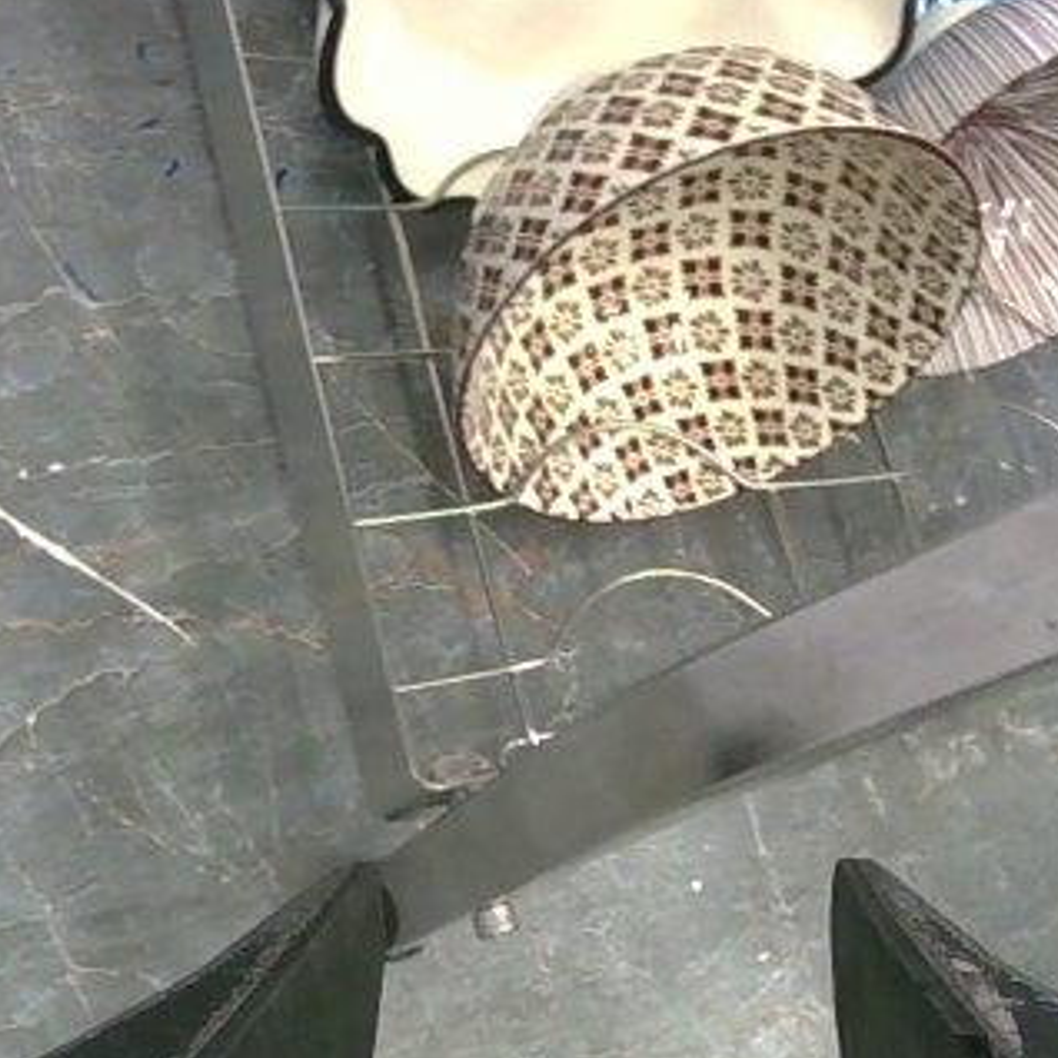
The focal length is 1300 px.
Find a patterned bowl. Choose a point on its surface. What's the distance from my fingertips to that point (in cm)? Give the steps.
Where the fingertips would meet: pixel (601, 891), depth ≈ 14.9 cm
Patterned bowl: pixel (716, 261), depth ≈ 29.9 cm
Ahead = object depth - fingertip depth = 29.9 - 14.9 = 15.0 cm
Right of the fingertips ≈ 2.4 cm
Down from the fingertips ≈ -12.6 cm
Total distance = √(ahead² + right² + down²) = √(15.0² + 2.4² + (-12.6)²) = 19.7 cm
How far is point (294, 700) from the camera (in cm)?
30.5
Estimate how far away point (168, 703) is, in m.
0.291
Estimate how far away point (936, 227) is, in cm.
27.2
